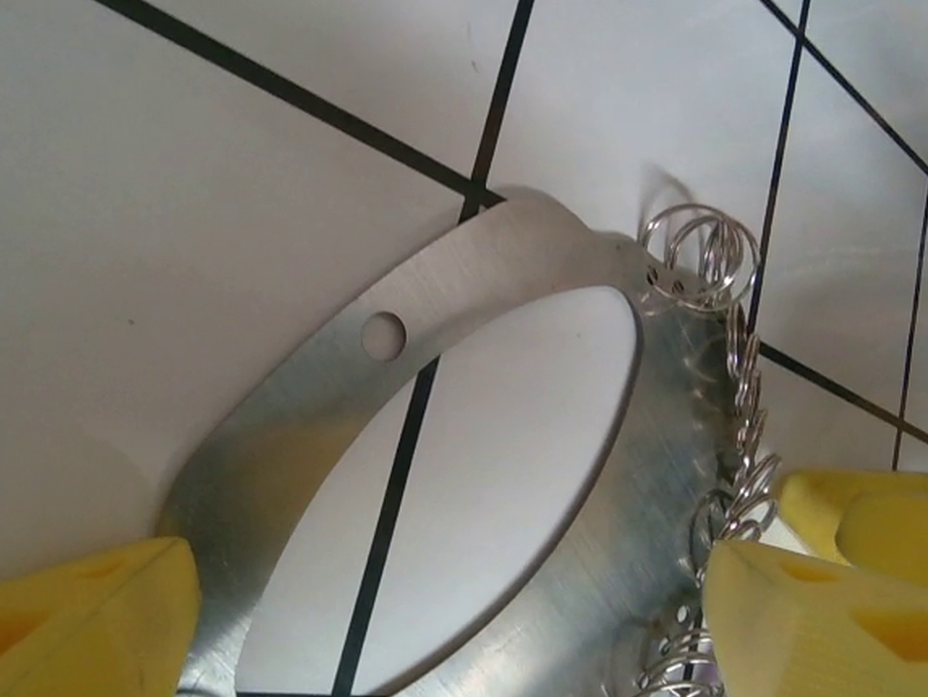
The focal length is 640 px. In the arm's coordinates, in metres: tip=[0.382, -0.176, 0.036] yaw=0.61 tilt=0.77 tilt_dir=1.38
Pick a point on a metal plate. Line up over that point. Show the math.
Metal plate: at (544, 657)
Where the gripper would land: (363, 528)
Gap right in the image ≈ 0.044 m
Gap up in the image ≈ -0.035 m
Image right, in the arm's axes = (cos(yaw), sin(yaw)) = (cos(0.61), sin(0.61)) = (0.820, 0.573)
Image up, in the arm's axes = (-sin(yaw), cos(yaw)) = (-0.573, 0.820)
Move = gap right · image right + gap up · image up = 0.044 · (0.820, 0.573) + (-0.035) · (-0.573, 0.820) = (0.056, -0.003) m
New position = tip + move = (0.382, -0.176) + (0.056, -0.003) = (0.438, -0.179) m
Length of the move = √(0.056² + (-0.003)²) = 0.056 m
Lined up to begin with (within 0.02 m)? 0.056 ≥ 0.02, so no
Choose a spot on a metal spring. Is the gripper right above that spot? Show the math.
Metal spring: at (681, 684)
Where the gripper would land: (363, 528)
Gap right in the image ≈ 0.091 m
Gap up in the image ≈ -0.054 m
Image right, in the arm's axes = (cos(yaw), sin(yaw)) = (cos(0.61), sin(0.61)) = (0.820, 0.573)
Image up, in the arm's axes = (-sin(yaw), cos(yaw)) = (-0.573, 0.820)
Move = gap right · image right + gap up · image up = 0.091 · (0.820, 0.573) + (-0.054) · (-0.573, 0.820) = (0.106, 0.008) m
New position = tip + move = (0.382, -0.176) + (0.106, 0.008) = (0.488, -0.168) m
Length of the move = √(0.106² + 0.008²) = 0.106 m
Lined up (within 0.02 m)? 0.106 ≥ 0.02, so no
